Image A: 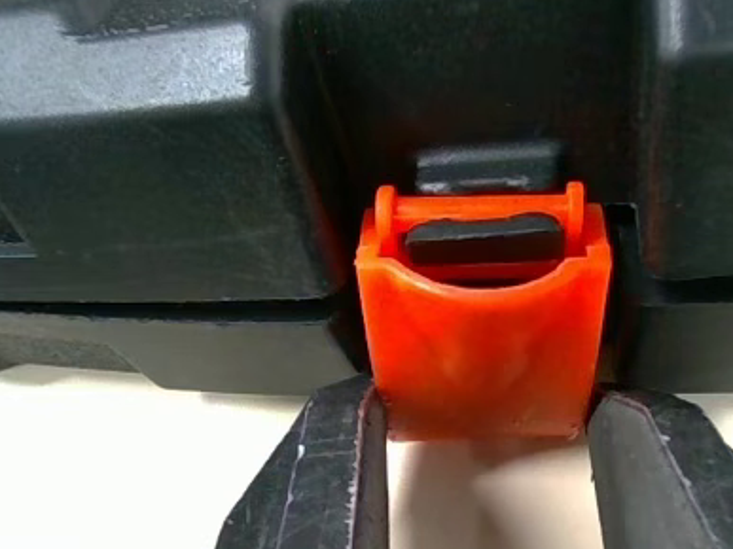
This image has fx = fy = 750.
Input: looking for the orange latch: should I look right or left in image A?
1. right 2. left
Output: 1
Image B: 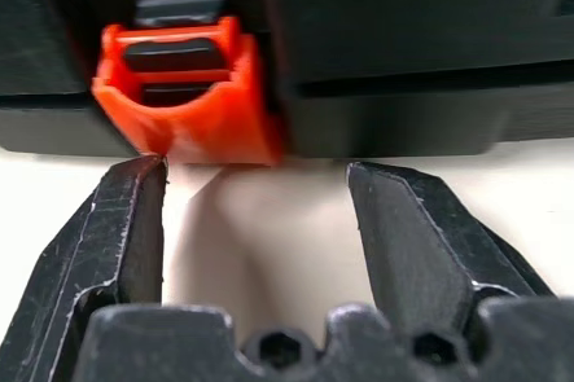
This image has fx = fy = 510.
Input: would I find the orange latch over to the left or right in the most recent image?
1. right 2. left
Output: 2
